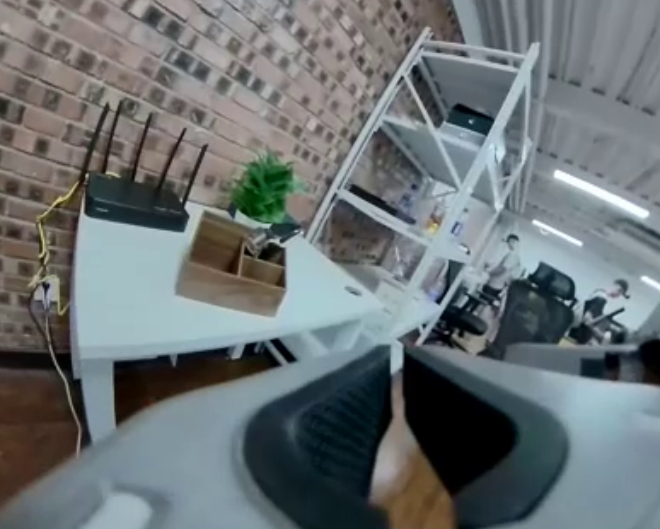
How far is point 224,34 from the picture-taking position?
0.570m

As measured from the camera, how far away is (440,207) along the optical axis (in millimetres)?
1168

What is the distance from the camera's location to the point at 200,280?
0.441 m

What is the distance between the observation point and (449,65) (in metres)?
0.922

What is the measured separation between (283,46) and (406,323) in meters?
1.239

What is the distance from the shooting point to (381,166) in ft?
4.523

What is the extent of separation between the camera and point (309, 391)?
0.267 feet

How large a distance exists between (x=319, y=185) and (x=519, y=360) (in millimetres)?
1128

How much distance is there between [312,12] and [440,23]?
0.885 m

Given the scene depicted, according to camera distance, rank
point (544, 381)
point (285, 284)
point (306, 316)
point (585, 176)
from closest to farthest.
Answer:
point (544, 381)
point (285, 284)
point (306, 316)
point (585, 176)

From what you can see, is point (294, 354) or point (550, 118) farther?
point (550, 118)

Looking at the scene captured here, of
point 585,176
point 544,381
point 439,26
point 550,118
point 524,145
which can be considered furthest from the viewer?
point 585,176

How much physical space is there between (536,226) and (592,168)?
1541mm

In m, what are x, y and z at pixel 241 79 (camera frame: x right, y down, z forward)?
(-0.308, -0.567, 0.689)

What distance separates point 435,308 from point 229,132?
149.6cm

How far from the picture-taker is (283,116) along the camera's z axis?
2.827 ft

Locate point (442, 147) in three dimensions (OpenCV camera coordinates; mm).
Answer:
(428, -451, 859)

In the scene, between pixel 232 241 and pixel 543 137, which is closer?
pixel 232 241

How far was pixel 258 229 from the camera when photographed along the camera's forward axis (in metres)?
0.555

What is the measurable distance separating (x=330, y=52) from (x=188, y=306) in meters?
0.966

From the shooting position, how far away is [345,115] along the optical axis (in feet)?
3.349

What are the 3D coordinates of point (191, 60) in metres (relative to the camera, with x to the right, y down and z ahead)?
(-0.424, -0.547, 0.571)

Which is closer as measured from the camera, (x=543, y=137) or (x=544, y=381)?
(x=544, y=381)
